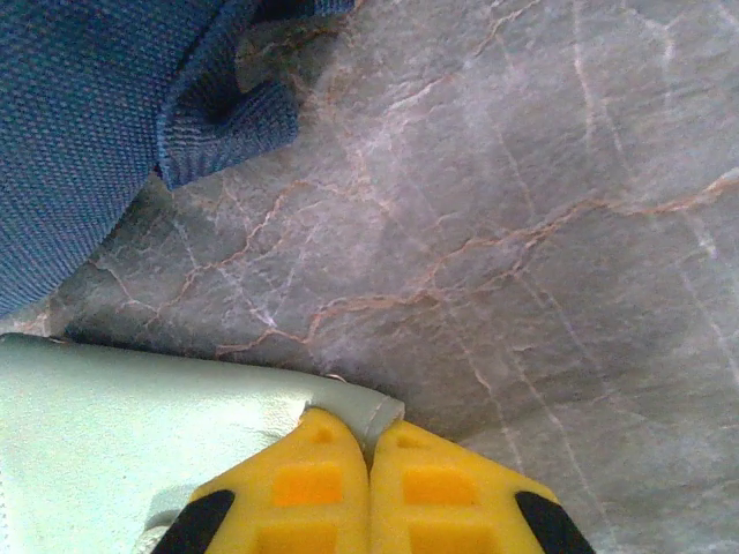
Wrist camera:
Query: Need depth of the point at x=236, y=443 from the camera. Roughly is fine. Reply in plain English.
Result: From the viewpoint of this photo, the point at x=236, y=443 is 0.10 m away.
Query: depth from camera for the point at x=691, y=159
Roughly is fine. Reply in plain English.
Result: Relative to the camera, the point at x=691, y=159 sits at a depth of 0.07 m.
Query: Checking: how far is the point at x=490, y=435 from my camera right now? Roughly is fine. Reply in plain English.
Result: The range from the camera to the point at x=490, y=435 is 0.09 m.
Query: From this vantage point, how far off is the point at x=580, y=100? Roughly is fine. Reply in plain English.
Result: The camera is separated from the point at x=580, y=100 by 0.07 m.
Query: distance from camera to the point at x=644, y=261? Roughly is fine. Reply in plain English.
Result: The scene depth at the point at x=644, y=261 is 0.07 m.
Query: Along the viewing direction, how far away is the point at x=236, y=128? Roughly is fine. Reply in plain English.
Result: In camera coordinates, the point at x=236, y=128 has a depth of 0.08 m.
